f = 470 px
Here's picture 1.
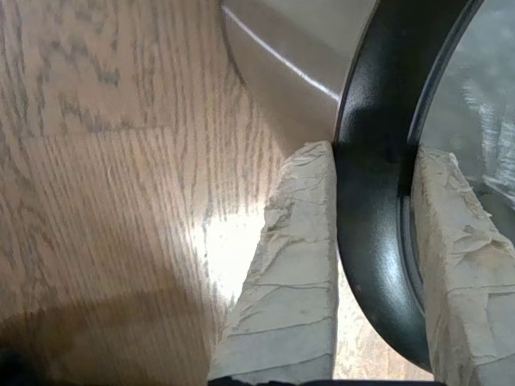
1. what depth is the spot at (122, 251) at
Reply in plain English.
That's 0.51 m.
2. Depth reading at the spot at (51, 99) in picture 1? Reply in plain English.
The camera is 0.44 m from the spot at (51, 99) in picture 1.
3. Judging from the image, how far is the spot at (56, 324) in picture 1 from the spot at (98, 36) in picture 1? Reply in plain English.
0.31 m
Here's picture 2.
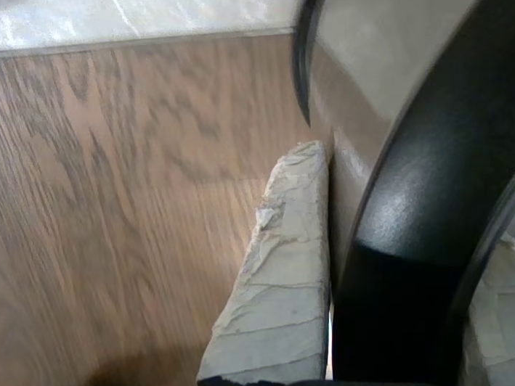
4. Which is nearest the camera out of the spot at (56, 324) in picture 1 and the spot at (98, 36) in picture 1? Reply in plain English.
The closer one is the spot at (98, 36) in picture 1.
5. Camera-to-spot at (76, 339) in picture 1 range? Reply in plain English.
Looks like 0.56 m.
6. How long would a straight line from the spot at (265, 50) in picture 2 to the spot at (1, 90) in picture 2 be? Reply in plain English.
roughly 0.23 m
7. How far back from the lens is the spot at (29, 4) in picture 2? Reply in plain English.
Roughly 0.41 m from the viewpoint.
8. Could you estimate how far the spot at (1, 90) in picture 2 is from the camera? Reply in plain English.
Somewhere near 0.44 m.
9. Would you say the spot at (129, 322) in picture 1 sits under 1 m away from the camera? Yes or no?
yes
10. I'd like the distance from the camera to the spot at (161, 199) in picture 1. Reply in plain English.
About 0.49 m.
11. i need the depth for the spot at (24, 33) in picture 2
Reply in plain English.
It's about 0.42 m away.
